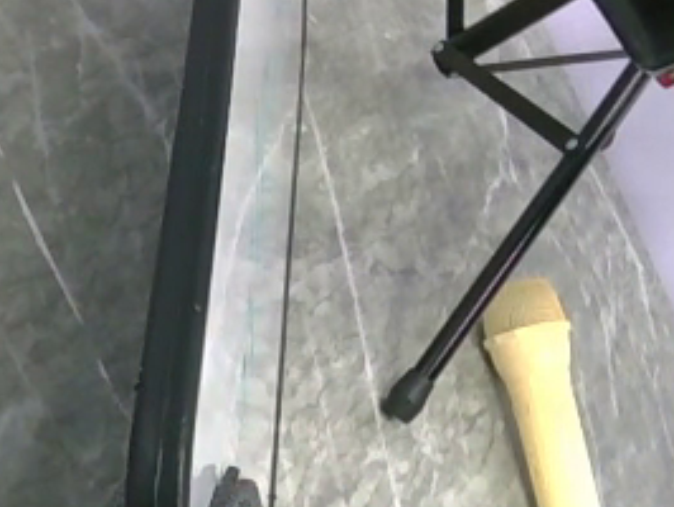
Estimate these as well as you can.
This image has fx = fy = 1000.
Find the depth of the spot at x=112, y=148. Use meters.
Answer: 0.429m
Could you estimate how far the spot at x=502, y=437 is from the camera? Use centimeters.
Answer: 58.2cm
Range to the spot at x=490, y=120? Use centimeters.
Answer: 72.7cm
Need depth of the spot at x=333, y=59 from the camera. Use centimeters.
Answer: 59.5cm
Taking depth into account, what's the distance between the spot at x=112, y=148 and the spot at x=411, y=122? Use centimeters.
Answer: 25.5cm
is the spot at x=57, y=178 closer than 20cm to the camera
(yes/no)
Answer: no
